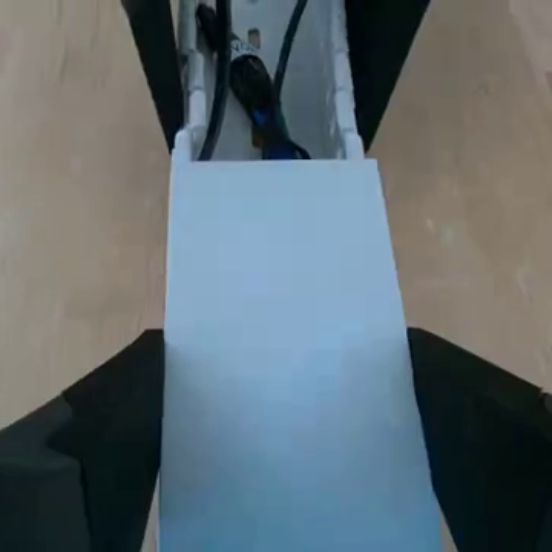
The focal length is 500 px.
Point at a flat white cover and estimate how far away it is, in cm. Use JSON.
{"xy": [281, 324], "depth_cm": 9.6}
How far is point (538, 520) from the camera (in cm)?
6.6
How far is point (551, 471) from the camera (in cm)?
6.4
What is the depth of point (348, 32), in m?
0.14
